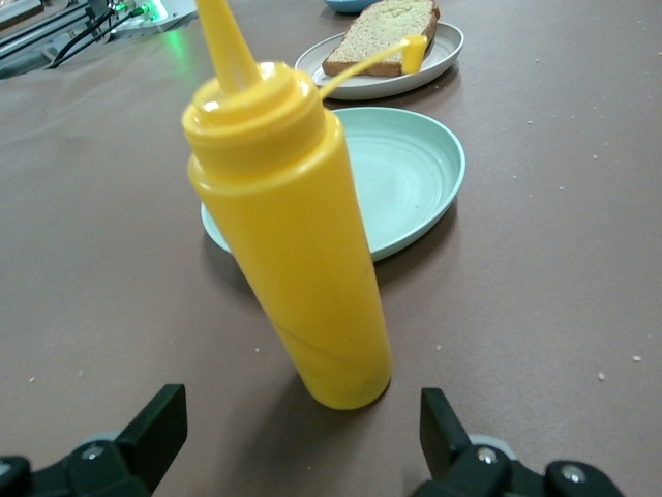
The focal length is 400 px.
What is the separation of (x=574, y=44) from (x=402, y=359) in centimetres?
43.2

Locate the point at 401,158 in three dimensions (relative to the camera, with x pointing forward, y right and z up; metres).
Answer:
(0.330, 0.056, 0.075)

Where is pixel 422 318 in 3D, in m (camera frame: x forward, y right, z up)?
(0.226, 0.050, -0.038)

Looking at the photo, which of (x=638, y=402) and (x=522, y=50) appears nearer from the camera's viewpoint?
(x=638, y=402)

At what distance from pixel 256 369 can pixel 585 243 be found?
208 mm

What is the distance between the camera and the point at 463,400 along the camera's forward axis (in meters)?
0.188

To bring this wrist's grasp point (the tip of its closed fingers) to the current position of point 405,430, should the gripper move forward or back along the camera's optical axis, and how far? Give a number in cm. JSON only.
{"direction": "forward", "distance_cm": 2.0}

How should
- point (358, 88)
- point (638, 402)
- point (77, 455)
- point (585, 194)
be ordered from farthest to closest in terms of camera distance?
1. point (358, 88)
2. point (585, 194)
3. point (638, 402)
4. point (77, 455)

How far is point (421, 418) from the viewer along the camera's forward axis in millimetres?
144

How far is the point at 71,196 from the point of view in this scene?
16.45 inches

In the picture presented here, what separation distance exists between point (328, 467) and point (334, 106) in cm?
36.8

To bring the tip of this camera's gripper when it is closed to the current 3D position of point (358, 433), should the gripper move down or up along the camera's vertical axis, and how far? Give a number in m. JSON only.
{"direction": "down", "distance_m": 0.026}

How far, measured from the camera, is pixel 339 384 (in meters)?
0.176

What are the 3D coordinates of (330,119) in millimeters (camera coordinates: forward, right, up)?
(109, -1, 36)

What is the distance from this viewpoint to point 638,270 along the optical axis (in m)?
0.219

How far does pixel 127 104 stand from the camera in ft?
1.932

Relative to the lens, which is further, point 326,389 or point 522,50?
point 522,50

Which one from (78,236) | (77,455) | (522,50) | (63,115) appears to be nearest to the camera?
(77,455)

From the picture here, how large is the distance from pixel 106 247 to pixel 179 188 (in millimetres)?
86

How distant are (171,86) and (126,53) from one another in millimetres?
309

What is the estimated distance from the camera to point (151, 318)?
26.8cm

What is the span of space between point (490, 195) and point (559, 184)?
4.7 centimetres

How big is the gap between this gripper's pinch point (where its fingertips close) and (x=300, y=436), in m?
0.041

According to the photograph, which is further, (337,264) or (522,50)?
(522,50)

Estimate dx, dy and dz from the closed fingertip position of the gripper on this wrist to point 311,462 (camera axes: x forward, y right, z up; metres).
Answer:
(0.018, 0.001, -0.037)

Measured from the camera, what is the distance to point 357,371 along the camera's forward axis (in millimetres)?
170

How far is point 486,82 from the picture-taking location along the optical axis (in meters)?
0.414
